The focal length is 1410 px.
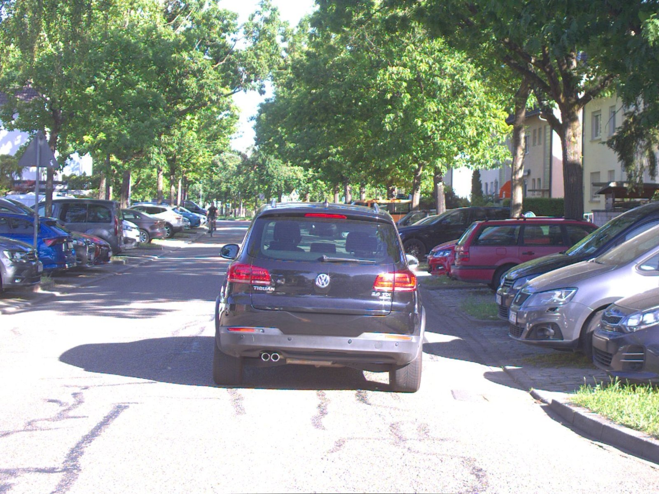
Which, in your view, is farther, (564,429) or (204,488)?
(564,429)

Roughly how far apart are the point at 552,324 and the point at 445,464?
6306 millimetres

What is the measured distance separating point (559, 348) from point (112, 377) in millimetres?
4772

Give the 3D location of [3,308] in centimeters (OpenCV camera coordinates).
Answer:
(-535, 101, 2322)

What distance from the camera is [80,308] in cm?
2344

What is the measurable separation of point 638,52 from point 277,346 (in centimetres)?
1151

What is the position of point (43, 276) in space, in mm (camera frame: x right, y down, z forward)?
(-5009, 508, 24749)

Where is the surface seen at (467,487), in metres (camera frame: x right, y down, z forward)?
(0.81, 1.40, 8.24)

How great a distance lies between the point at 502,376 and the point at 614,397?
11.1 ft

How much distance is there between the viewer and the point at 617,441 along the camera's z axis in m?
10.4

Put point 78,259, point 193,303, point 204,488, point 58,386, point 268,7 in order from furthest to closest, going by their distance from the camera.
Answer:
point 268,7, point 78,259, point 193,303, point 58,386, point 204,488

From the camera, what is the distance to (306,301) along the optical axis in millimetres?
11377

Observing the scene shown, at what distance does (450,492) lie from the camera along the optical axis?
8.06 meters

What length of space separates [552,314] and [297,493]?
748 cm

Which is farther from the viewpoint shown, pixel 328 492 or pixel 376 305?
pixel 376 305

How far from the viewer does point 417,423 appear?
10827 millimetres

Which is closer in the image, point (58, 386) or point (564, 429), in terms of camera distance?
point (564, 429)

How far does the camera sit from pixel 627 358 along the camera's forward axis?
12648 millimetres

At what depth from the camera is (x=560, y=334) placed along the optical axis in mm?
14902

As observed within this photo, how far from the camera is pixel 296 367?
11641 mm

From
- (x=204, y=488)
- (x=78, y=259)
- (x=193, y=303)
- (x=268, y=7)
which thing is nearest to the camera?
(x=204, y=488)

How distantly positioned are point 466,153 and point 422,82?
133 inches

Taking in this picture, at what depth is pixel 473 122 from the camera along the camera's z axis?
5310 cm
